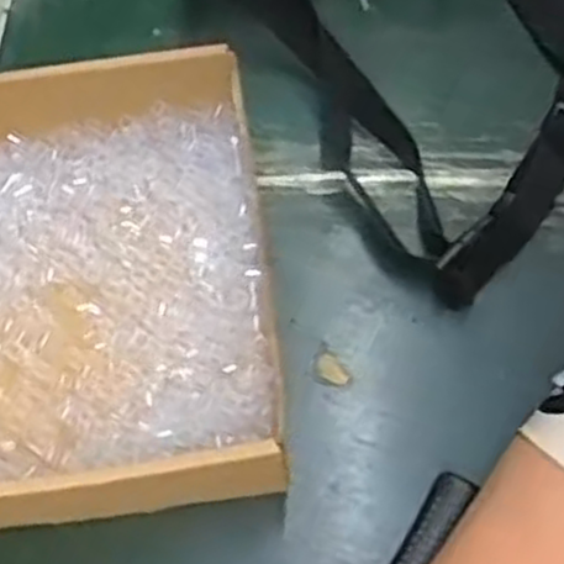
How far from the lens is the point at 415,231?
0.495 metres

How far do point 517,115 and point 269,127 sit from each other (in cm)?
13.3

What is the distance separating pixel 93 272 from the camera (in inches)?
19.07

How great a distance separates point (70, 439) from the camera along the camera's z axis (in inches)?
17.68

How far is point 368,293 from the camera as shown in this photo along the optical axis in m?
0.486

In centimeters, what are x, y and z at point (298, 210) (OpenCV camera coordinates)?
(0.8, -3.8, 51.0)

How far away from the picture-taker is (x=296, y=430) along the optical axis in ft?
1.491

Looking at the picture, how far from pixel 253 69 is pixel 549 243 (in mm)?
186

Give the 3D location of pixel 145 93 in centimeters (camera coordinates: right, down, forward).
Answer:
(-7.0, -9.6, 48.3)

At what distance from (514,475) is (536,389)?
0.239 ft

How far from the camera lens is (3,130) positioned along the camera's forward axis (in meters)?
0.495

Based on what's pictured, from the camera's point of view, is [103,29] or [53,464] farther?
[103,29]

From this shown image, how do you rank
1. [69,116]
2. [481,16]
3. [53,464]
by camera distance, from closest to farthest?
[53,464] < [69,116] < [481,16]

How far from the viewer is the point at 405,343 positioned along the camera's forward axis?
47.1 cm

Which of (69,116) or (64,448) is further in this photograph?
(69,116)

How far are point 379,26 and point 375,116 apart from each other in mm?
59

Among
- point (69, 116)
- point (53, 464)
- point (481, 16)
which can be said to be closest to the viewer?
point (53, 464)

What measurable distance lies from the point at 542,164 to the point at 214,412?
20.7 cm

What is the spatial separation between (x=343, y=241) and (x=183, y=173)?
0.295ft

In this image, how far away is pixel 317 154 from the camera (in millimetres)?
521

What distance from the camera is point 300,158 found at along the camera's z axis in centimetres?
52.1

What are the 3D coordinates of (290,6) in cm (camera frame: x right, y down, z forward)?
(0.5, -15.1, 52.2)

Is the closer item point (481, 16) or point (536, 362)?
point (536, 362)
